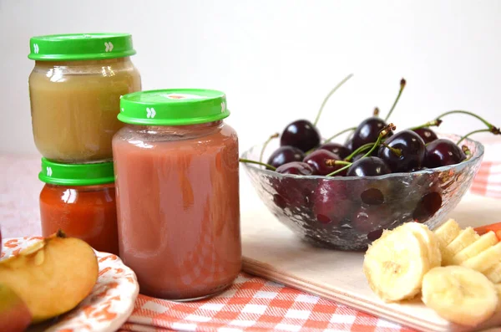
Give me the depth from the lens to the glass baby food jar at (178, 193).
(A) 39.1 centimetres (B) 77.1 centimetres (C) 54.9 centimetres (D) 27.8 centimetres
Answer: C
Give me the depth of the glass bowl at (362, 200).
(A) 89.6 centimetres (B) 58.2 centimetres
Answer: B
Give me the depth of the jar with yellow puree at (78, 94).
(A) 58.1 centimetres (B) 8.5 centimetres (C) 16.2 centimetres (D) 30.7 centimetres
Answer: A
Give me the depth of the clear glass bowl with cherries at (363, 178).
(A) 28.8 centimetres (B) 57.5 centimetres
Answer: B
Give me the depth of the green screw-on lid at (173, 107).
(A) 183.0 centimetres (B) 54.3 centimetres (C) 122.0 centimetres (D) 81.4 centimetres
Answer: B
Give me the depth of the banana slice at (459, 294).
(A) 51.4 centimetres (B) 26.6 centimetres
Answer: A
